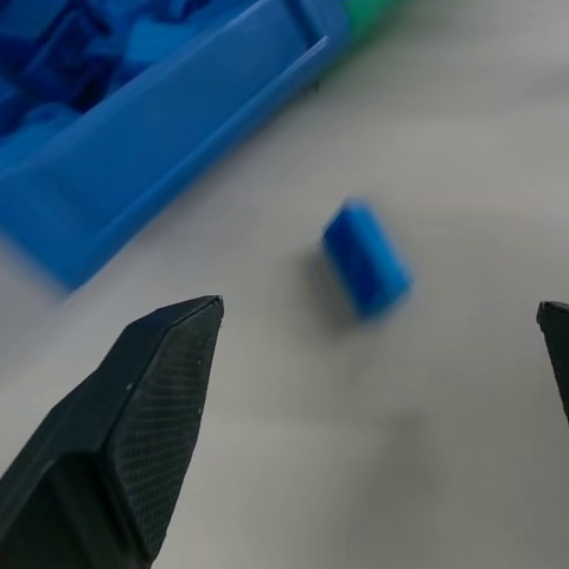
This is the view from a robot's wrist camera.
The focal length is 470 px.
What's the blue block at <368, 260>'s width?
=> Around 2.1 cm
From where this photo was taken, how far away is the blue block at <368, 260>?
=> Around 14.0 cm
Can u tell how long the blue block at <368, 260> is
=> Around 3.4 cm
